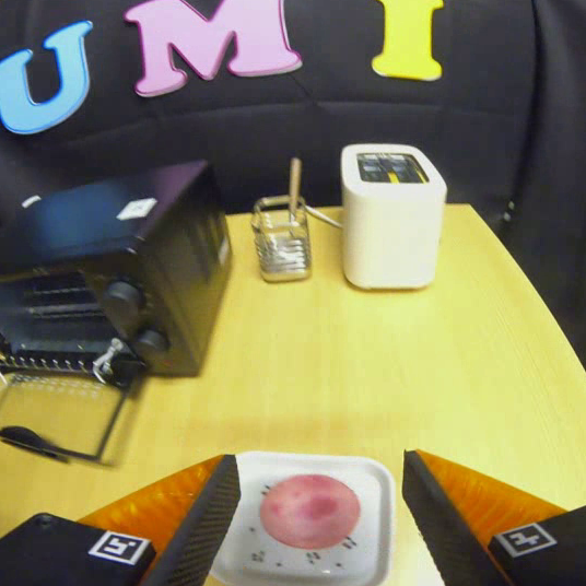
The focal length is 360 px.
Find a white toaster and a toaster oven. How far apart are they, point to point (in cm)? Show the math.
White toaster: at (391, 217), depth ≈ 38.7 cm
Toaster oven: at (94, 277), depth ≈ 26.5 cm
Offset across the image ≈ 29.0 cm
Depth offset = 38.7 - 26.5 = 12.2 cm
Distance = √(offset across the image² + depth offset²) = √(29.0² + 12.2²) = 31.5 cm
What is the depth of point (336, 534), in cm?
23.5
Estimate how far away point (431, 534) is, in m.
0.096
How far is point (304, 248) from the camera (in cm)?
51.4
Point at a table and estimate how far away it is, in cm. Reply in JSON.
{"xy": [335, 364], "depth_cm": 38.5}
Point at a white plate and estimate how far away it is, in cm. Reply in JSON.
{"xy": [367, 561], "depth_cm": 21.5}
